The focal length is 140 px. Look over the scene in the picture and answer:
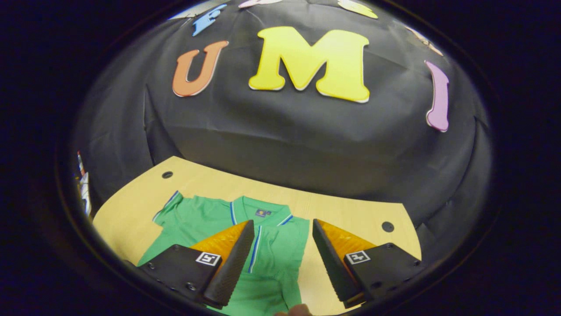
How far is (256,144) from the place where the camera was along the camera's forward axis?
45.4cm

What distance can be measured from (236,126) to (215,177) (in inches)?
9.40

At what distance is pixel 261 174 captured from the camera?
0.512 metres

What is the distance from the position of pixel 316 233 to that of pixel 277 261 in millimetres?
198

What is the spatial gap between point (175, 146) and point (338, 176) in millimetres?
744

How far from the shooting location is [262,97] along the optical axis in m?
0.381

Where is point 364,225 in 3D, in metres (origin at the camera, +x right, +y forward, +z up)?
(0.254, 0.331, -0.221)

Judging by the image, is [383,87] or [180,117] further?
[180,117]

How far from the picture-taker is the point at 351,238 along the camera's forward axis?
9.1 centimetres

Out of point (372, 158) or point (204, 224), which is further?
point (372, 158)

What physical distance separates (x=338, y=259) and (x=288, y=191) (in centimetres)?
41.5

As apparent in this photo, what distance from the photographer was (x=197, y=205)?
0.348 metres

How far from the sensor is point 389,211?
37.9cm

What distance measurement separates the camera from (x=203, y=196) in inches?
15.35

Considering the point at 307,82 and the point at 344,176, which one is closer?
the point at 307,82

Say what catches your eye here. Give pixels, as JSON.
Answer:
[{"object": "table", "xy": [131, 206]}]

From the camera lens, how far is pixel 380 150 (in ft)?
1.149

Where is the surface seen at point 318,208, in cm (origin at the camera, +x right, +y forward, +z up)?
(11.8, 40.7, -16.6)
